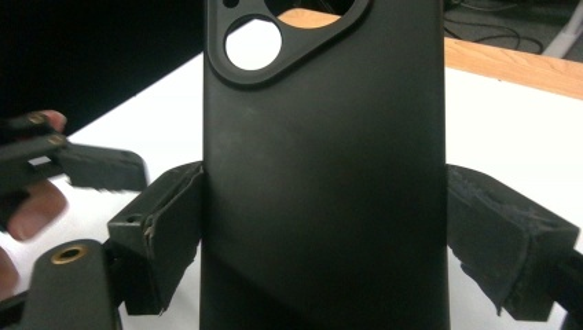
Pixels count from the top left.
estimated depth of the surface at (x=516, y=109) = 29 cm.
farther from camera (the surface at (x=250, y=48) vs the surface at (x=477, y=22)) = The surface at (x=477, y=22).
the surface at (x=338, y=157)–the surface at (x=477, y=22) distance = 183 cm.
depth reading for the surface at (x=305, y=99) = 8 cm.
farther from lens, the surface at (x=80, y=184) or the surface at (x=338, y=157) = The surface at (x=80, y=184).
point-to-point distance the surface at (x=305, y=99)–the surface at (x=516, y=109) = 30 cm.
